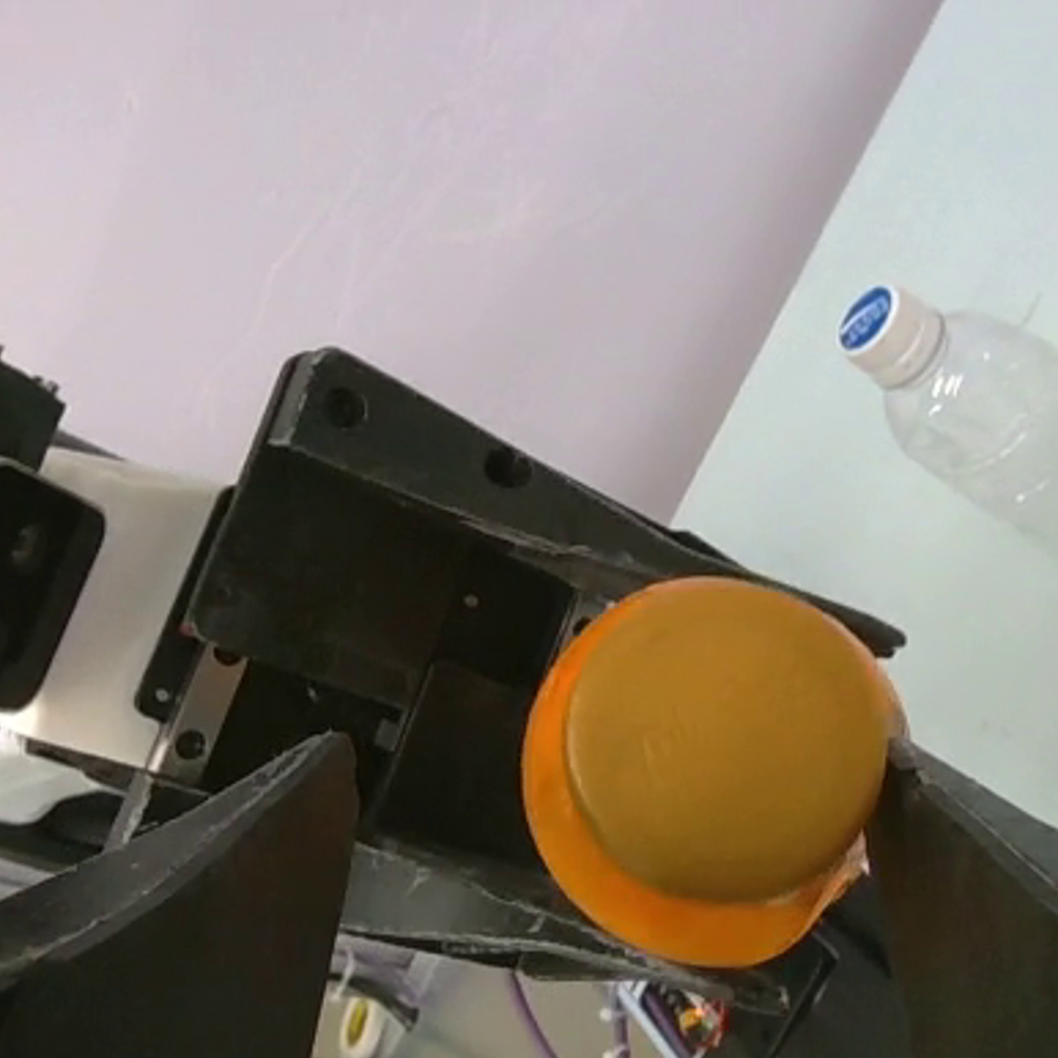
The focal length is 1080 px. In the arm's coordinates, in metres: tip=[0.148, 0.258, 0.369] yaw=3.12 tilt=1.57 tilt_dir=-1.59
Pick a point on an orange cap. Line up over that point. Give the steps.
Orange cap: pixel (708, 733)
Where the gripper would land: (606, 763)
Gap right in the image ≈ 0.026 m
Gap up in the image ≈ -0.010 m (measured parallel to the ground, though from here the point appears above the landing spot)
Image right, in the arm's axes = (cos(yaw), sin(yaw)) = (cos(3.12), sin(3.12)) = (-1.000, 0.022)
Image up, in the arm's axes = (-sin(yaw), cos(yaw)) = (-0.022, -1.000)
Move = gap right × image right + gap up × image up = 0.026 × (-1.000, 0.022) + (-0.010) × (-0.022, -1.000) = (-0.026, 0.011) m
Target = tip + move = (0.148, 0.258) + (-0.026, 0.011) = (0.122, 0.269) m
Distance to move = √((-0.026)² + 0.011²) = 0.028 m
Lined up already (within 0.02 m)? 0.028 ≥ 0.02, so no
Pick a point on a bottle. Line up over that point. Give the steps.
Bottle: pixel (990, 409)
Where the gripper would land: (606, 763)
Gap right in the image ≈ -0.011 m (measured parallel to the ground, though from here the point appears right of the landing spot)
Gap up in the image ≈ 0.230 m
Image right, in the arm's axes = (cos(yaw), sin(yaw)) = (cos(3.12), sin(3.12)) = (-1.000, 0.022)
Image up, in the arm's axes = (-sin(yaw), cos(yaw)) = (-0.022, -1.000)
Move = gap right × image right + gap up × image up = -0.011 × (-1.000, 0.022) + 0.230 × (-0.022, -1.000) = (0.006, -0.230) m
Target = tip + move = (0.148, 0.258) + (0.006, -0.230) = (0.154, 0.028) m
Distance to move = √(0.006² + (-0.230)²) = 0.230 m
Lined up already (within 0.02 m)? 0.230 ≥ 0.02, so no
